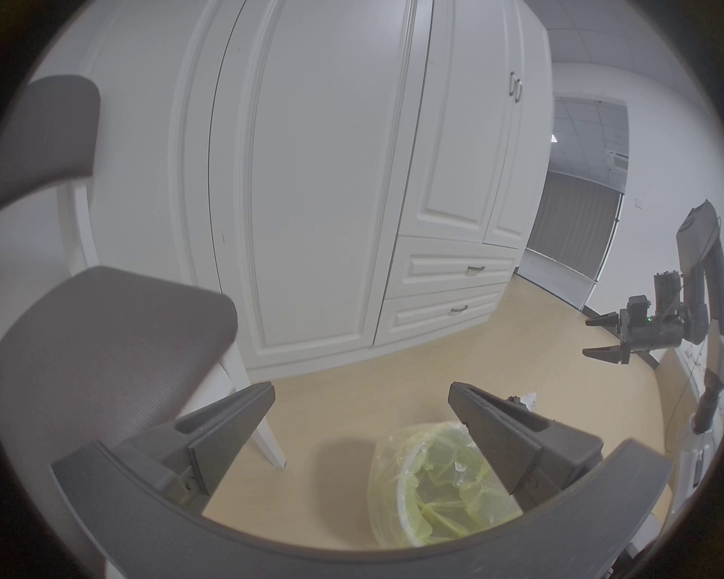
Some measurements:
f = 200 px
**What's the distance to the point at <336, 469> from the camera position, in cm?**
34.8 centimetres

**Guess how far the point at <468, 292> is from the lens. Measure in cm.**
73.3 centimetres

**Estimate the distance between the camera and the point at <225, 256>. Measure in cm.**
32.4 centimetres

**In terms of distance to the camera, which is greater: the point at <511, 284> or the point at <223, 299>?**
the point at <511, 284>

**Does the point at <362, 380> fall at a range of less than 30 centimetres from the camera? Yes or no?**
no

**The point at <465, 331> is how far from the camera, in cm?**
90.9 centimetres

